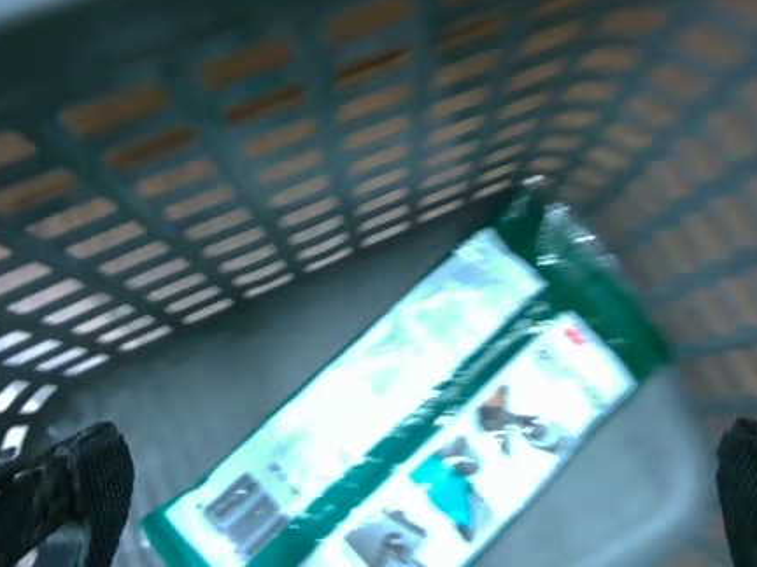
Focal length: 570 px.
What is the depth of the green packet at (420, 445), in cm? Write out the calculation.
Actual size ≈ 13.4 cm
Opposite edges: (340, 353), (496, 533)
Size in the image = sqrt((496 - 340)^2 + (533 - 353)^2) = 238 px
Depth = focal length * actual size / size in the image = 570 * 13.4 / 238 = 32.1 cm
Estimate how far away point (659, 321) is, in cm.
33.5
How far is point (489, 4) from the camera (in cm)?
17.9
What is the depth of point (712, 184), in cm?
25.5
